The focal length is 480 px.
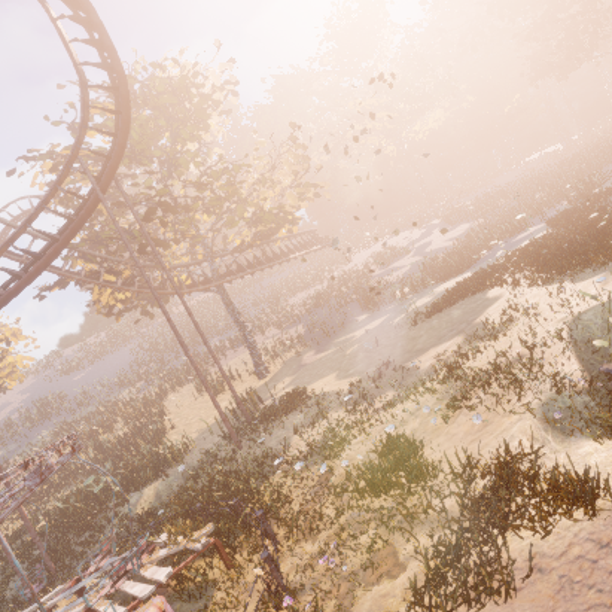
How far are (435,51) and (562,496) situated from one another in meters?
57.0

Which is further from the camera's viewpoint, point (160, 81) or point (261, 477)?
point (160, 81)

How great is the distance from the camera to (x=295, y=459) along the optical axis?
551 inches

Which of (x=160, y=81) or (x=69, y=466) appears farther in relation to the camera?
(x=69, y=466)

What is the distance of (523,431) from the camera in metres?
8.49

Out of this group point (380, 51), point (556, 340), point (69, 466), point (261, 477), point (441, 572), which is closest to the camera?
point (441, 572)

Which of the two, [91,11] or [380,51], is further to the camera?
[380,51]

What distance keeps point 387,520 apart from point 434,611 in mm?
2564

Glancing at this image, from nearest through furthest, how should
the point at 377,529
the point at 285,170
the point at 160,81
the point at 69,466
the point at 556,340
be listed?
the point at 377,529, the point at 556,340, the point at 160,81, the point at 285,170, the point at 69,466

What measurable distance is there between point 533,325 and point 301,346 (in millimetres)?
21162

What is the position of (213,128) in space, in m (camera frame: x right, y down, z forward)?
(-5.93, -11.77, 31.14)

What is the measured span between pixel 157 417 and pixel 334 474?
74.9ft

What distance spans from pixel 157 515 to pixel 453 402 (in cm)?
1257

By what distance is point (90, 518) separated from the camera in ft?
66.8

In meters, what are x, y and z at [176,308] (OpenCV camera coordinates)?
(-20.57, -0.10, 82.29)

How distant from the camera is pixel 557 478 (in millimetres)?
7371

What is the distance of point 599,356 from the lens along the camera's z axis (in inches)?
362

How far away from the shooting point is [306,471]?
43.4 feet

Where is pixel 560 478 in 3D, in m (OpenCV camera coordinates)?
(3.84, 2.56, 7.07)

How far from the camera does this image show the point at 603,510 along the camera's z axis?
6130mm

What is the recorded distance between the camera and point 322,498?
11.6 meters

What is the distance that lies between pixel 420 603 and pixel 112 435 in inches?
1214

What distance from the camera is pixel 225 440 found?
65.3ft
